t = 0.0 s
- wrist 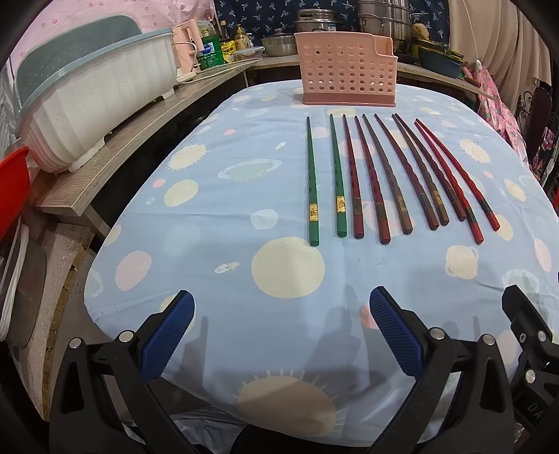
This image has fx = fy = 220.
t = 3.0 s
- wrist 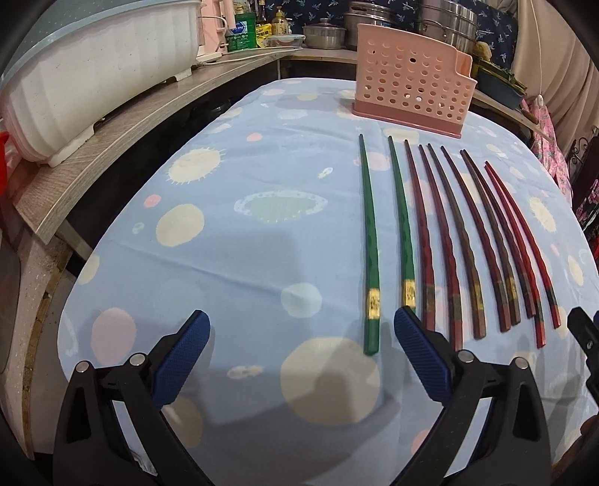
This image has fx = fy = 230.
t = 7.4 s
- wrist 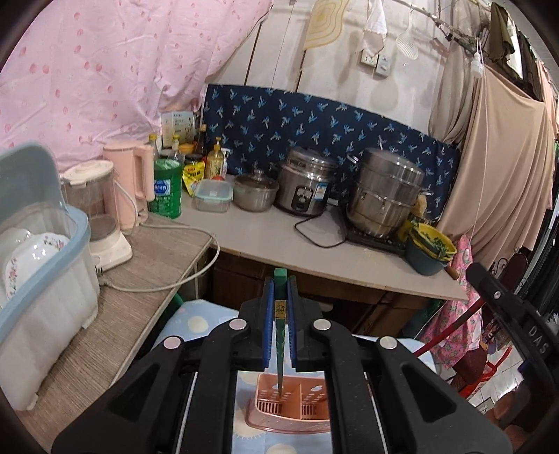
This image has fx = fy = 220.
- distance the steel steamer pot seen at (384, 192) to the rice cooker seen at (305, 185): 304 millimeters.
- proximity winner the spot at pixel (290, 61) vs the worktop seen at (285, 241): The worktop seen at (285, 241).
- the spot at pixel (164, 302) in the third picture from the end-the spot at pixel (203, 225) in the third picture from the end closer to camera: The spot at pixel (164, 302) in the third picture from the end.
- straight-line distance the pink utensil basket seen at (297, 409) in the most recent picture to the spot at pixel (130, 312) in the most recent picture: 342 millimeters.
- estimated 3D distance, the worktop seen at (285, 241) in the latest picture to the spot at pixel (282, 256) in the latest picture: 87 millimeters.
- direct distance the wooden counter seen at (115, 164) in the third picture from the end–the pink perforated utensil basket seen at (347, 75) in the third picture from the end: 397 millimeters.
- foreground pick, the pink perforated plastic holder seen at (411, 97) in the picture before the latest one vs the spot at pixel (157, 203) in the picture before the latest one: The spot at pixel (157, 203) in the picture before the latest one.
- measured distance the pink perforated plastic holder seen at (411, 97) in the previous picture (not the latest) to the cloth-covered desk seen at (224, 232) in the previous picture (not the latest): 304 millimeters.
